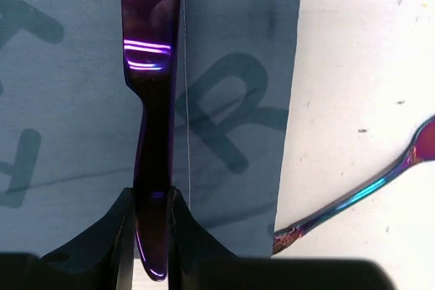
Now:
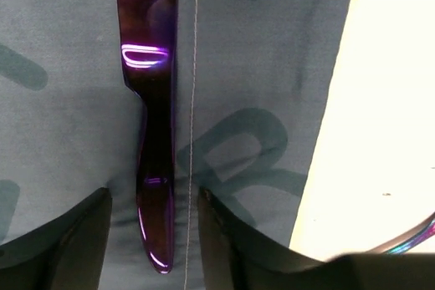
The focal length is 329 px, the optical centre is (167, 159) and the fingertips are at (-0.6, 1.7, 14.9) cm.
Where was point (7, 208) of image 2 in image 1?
[30, 157]
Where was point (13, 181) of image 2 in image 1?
[36, 130]
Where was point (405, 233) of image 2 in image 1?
[384, 168]
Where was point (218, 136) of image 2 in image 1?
[209, 82]
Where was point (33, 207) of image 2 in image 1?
[52, 155]
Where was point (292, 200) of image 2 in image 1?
[277, 135]
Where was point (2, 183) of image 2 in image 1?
[27, 132]
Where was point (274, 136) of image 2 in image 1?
[256, 77]
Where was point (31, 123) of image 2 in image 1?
[51, 74]
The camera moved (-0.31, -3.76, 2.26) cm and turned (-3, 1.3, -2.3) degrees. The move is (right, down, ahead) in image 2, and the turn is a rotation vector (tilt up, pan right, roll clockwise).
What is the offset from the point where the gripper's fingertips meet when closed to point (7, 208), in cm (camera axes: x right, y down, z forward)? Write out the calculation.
In image 1: (30, 157)
Lens distortion: small
Corrected for the turn = (30, 157) rotated by (3, -1.3, 2.3) degrees = (21, 134)
Disparity in y = 134 - 208 = -74 px
Pixels from centre = 134 - 159 = -25 px
Depth = (focal length * move down - pixels from centre * move ahead) / disparity = (329 * (-3.76) - (-25) * 2.26) / (-74) = (-1237.04 - (-56.5)) / (-74) = -1180.54 / (-74) = 16.0 cm
Right of the camera = (x - centre x) * depth / focal length = (7 - 167) * 16.0 / 329 = -7.8 cm
Down from the camera = (y - centre y) * depth / focal length = (208 - 159) * 16.0 / 329 = 2.4 cm
From the fingertips = (right, down, depth) - fingertips = (-7.8, 2.4, 16.0) - (-0.6, 1.7, 14.9) = (-7.2, 0.7, 1.1) cm
Is that point where the fingertips would close? no
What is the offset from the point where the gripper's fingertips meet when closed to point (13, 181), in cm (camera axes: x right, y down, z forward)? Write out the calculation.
In image 1: (36, 130)
Lens distortion: small
Corrected for the turn = (36, 130) rotated by (3, -1.3, 2.3) degrees = (28, 107)
Disparity in y = 107 - 181 = -74 px
Pixels from centre = 107 - 159 = -52 px
Depth = (focal length * move down - pixels from centre * move ahead) / disparity = (329 * (-3.76) - (-52) * 2.26) / (-74) = (-1237.04 - (-117.52)) / (-74) = -1119.52 / (-74) = 15.1 cm
Right of the camera = (x - centre x) * depth / focal length = (13 - 167) * 15.1 / 329 = -7.1 cm
Down from the camera = (y - centre y) * depth / focal length = (181 - 159) * 15.1 / 329 = 1.0 cm
From the fingertips = (right, down, depth) - fingertips = (-7.1, 1.0, 15.1) - (-0.6, 1.7, 14.9) = (-6.5, -0.7, 0.2) cm
Is that point where the fingertips would close? no
